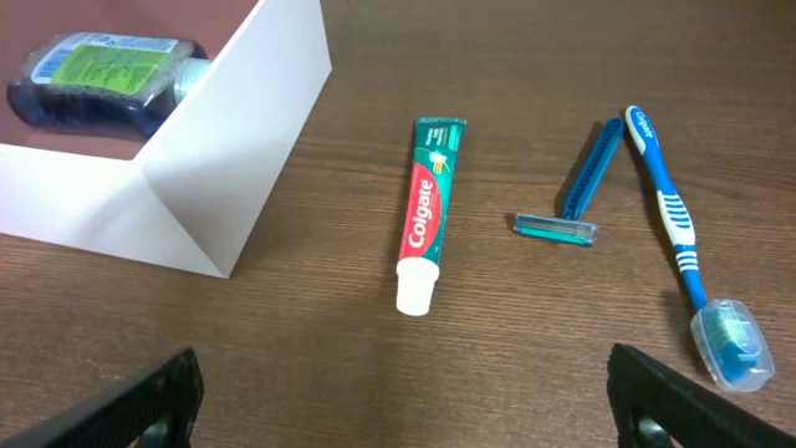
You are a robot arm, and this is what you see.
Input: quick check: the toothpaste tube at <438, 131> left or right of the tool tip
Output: Right, as far as I can tell.
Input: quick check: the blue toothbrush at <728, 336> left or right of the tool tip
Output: Right, as far as I can tell.
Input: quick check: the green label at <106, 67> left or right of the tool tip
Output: Left, as far as I can tell.
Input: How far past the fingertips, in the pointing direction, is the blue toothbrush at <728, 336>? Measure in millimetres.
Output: 66 millimetres from the fingertips.
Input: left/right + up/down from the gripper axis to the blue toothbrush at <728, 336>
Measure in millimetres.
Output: It's 144 millimetres right and 45 millimetres down.
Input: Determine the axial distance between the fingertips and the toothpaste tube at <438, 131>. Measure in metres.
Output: It's 0.188 metres.
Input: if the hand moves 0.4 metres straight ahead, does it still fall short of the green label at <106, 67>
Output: no
